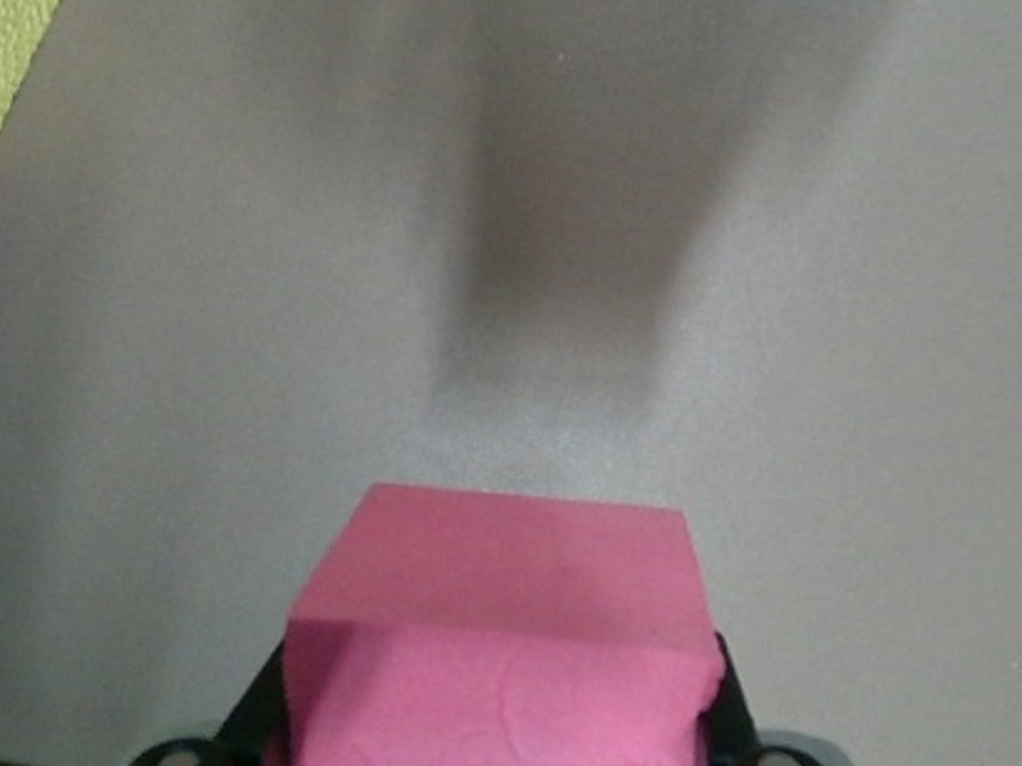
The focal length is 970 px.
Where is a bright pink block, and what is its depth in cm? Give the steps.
Pixel: (504, 668)
Edges: (290, 707), (700, 711)
Size in pixels = √((700 - 290)² + (711 - 707)²) = 410 px
Real size ≈ 5.6 cm
Depth = focal length × real size / size in pixels = 970 × 5.6 / 410 = 13.2 cm
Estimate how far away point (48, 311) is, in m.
0.268
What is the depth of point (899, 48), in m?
0.231
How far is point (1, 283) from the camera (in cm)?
26.5
